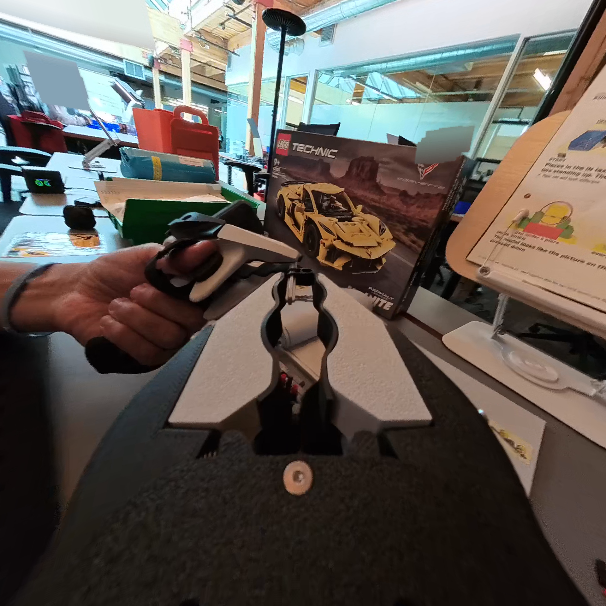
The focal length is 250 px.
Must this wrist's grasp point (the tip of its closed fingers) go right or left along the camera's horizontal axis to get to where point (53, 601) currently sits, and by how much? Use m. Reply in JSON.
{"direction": "left", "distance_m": 0.036}

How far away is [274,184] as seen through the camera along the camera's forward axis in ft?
1.88

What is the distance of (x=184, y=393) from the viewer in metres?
0.07

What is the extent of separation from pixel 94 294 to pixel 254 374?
0.20 metres

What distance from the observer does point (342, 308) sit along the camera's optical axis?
0.342 ft

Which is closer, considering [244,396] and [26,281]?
[244,396]

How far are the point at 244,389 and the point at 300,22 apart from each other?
3315 mm

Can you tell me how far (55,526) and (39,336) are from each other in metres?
0.20

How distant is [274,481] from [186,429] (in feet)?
0.09

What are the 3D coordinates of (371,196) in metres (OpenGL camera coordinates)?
(0.115, 0.177, -0.423)

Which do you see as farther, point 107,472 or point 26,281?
point 26,281

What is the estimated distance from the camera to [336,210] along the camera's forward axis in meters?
0.48

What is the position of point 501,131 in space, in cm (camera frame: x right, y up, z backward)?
(250.4, 216.5, -321.5)

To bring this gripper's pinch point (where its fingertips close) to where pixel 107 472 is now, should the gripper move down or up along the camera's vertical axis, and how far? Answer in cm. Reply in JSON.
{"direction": "down", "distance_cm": 5.1}

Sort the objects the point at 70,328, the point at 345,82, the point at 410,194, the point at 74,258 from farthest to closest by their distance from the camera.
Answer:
1. the point at 345,82
2. the point at 74,258
3. the point at 410,194
4. the point at 70,328

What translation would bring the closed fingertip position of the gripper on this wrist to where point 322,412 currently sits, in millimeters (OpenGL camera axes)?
(18, -113, -76)

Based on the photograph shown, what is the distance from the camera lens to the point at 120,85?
2868mm

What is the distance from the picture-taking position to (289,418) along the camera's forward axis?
22.8 cm

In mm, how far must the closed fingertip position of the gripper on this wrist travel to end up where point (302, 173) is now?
437

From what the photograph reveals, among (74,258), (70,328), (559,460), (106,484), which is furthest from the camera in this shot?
(74,258)

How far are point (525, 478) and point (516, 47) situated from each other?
438.8 cm

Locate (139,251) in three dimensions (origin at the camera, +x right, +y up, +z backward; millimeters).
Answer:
(-130, 41, -202)

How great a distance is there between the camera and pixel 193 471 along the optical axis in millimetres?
51

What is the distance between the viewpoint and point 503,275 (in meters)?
0.32

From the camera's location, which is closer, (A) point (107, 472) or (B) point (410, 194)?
(A) point (107, 472)

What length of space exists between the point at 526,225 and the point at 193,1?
714.2 centimetres

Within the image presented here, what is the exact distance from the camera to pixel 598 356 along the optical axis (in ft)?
5.42
